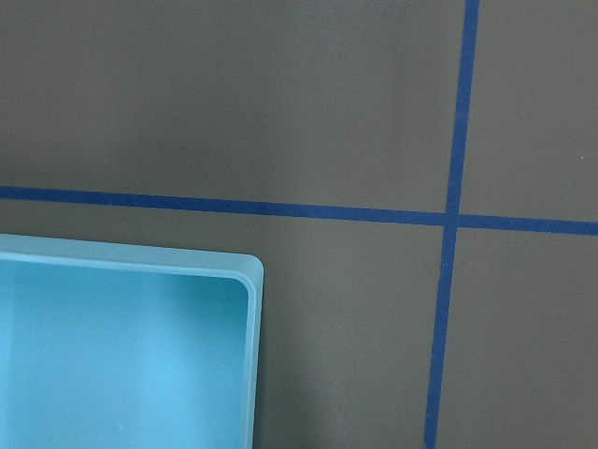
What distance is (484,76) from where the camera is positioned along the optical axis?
32.8cm

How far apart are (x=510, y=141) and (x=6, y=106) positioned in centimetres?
39.9

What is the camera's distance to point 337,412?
1.179 ft

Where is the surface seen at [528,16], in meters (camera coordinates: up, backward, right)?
(0.155, -0.322, 0.172)

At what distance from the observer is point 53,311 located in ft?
1.15

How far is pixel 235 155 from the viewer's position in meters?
0.34

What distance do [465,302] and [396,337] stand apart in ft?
0.20

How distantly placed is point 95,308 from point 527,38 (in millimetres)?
398

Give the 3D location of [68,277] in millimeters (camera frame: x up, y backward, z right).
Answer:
(-44, -349, -187)

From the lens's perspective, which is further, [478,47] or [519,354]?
[519,354]

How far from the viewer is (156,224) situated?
13.72 inches

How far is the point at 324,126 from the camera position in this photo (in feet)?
1.10

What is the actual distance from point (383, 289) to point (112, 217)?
22.7 cm

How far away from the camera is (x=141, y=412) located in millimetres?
358

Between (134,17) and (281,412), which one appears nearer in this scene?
(134,17)

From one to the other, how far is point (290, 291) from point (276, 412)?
0.10 m

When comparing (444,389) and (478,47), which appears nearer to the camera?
(478,47)

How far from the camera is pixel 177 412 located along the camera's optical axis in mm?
357

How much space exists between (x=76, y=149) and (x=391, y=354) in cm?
30.4

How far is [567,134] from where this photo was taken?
33.0 cm

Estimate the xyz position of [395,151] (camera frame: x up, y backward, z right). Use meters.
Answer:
(0.056, -0.336, 0.075)
